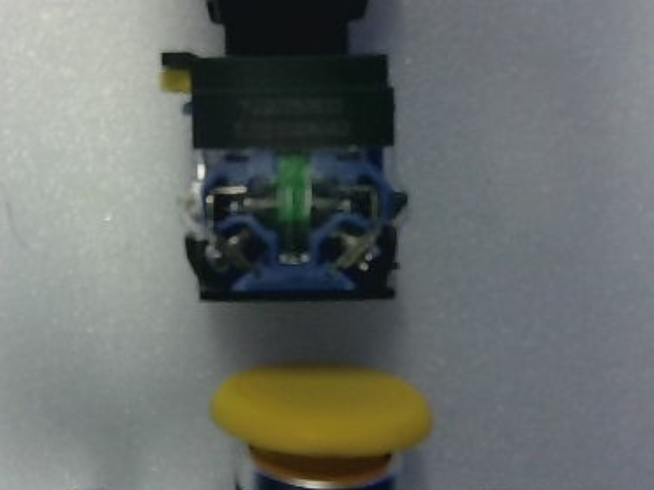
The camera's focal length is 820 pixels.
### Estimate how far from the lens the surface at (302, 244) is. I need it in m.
0.143 metres.

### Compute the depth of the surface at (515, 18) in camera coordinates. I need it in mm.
181 millimetres.

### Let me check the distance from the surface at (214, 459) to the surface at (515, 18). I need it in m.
0.118 metres.

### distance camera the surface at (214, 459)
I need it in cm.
18.3 centimetres.

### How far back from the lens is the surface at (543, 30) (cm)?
18.2 centimetres.

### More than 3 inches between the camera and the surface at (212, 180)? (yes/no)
Yes.

